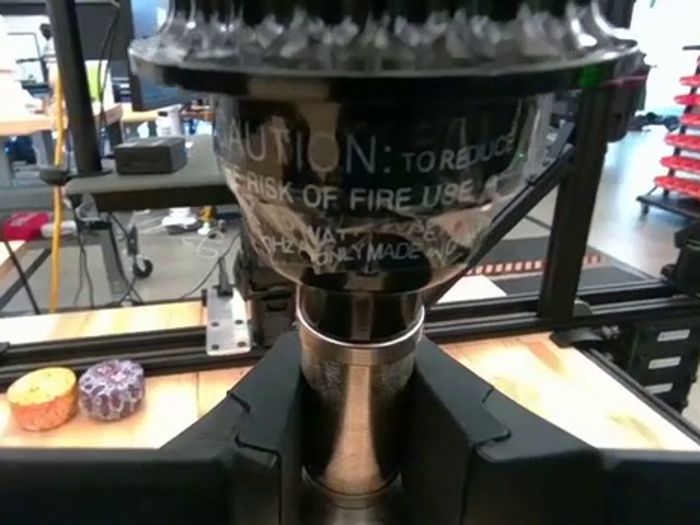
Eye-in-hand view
Depth of the spot at pixel column 608, row 365 from the viewer?
520 mm

Which one is farther, camera-wise: the spot at pixel column 367, row 270 or the spot at pixel column 501, row 313?
the spot at pixel column 501, row 313

How much more distant than the spot at pixel column 305, row 273 is the spot at pixel column 272, row 297?
459 mm

Length of the straight line joining the spot at pixel column 260, row 33 and the spot at pixel column 501, row 313?
586 mm

